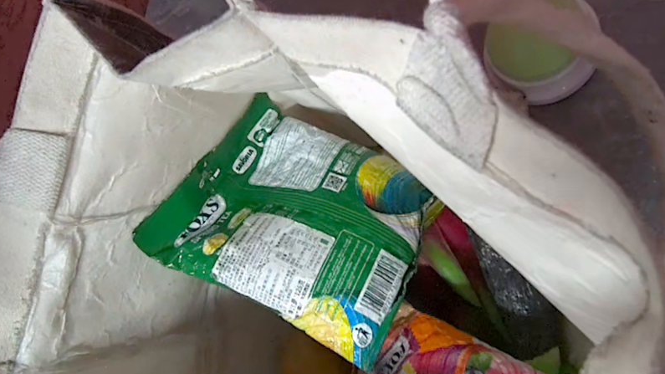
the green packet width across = 110 mm
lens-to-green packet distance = 331 mm
